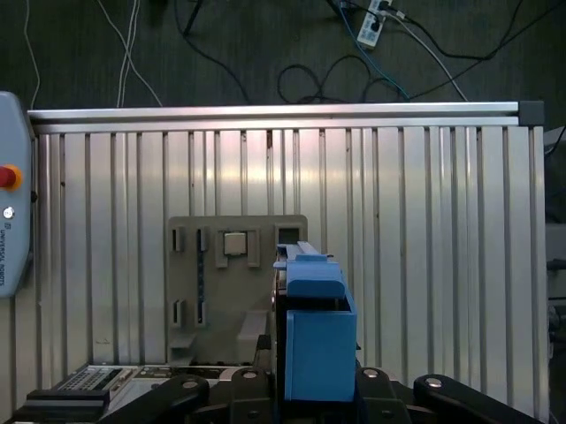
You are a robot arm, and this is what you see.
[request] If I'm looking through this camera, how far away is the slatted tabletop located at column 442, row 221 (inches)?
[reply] ~20.9 in
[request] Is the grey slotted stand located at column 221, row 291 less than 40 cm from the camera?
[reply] nope
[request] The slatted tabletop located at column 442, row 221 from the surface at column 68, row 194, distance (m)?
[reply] ~0.574 m
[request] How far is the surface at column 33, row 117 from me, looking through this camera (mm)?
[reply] ~533 mm
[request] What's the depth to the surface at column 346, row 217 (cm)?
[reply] ~53.2 cm
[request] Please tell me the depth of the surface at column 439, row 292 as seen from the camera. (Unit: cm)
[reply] ~52.8 cm
